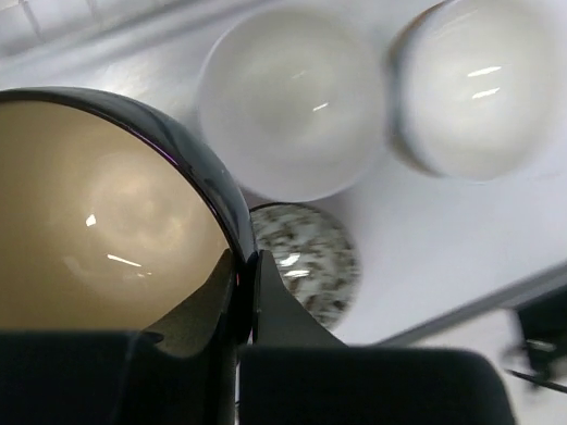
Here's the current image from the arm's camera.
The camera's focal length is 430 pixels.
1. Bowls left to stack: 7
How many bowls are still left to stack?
7 bowls
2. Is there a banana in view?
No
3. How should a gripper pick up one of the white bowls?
Grip it gently by the rim and keep it steady so it doesn't slip or chip.
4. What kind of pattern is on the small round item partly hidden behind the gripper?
Mottled dark and light pattern
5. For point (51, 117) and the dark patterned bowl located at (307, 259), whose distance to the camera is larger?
The dark patterned bowl located at (307, 259)
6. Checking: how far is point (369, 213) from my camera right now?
About 37.4 cm
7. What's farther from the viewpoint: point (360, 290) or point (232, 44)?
Point (360, 290)
